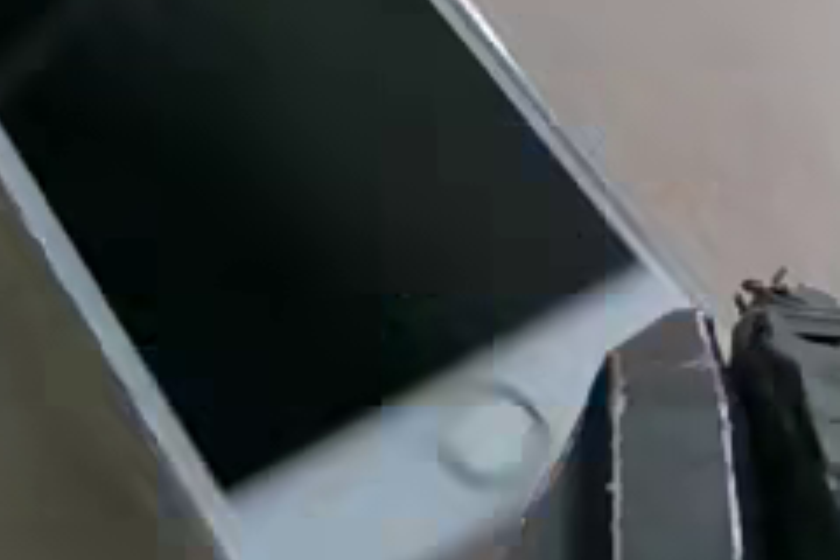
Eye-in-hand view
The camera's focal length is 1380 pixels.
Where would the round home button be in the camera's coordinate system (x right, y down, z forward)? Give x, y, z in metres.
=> [-0.011, 0.022, 0.151]
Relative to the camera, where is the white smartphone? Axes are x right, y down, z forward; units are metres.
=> [-0.027, 0.012, 0.151]
